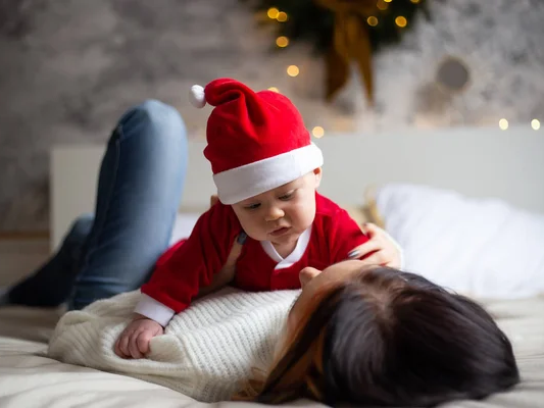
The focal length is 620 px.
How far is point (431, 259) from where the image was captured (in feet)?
5.32

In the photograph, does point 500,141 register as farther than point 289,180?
Yes

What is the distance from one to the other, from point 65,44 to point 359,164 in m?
1.30

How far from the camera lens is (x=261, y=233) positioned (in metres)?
0.97

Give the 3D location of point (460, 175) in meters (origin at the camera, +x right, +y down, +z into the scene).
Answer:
(0.65, -0.10, 2.13)

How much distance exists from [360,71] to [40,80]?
130cm

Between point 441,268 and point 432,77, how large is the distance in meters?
1.05

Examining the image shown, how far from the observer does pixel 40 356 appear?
3.36 ft

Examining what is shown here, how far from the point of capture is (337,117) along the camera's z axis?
8.05ft

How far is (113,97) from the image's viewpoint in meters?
2.53

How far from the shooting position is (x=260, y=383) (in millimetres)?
776

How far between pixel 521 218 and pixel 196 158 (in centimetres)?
108

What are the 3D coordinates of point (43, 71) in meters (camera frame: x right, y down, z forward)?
(-0.93, -0.54, 2.54)

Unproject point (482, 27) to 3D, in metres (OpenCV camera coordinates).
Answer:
(0.81, -0.68, 2.40)

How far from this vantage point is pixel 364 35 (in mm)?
2348

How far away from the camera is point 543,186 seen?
2123 millimetres

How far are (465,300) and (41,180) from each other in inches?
86.5

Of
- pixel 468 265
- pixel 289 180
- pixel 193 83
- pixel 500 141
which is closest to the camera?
pixel 289 180

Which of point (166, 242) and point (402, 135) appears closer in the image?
point (166, 242)

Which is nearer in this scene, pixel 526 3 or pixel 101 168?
pixel 101 168

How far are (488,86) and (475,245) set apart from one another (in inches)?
38.1

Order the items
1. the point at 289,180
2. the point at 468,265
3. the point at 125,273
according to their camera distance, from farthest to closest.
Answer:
the point at 468,265 → the point at 125,273 → the point at 289,180

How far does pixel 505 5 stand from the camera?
239 centimetres
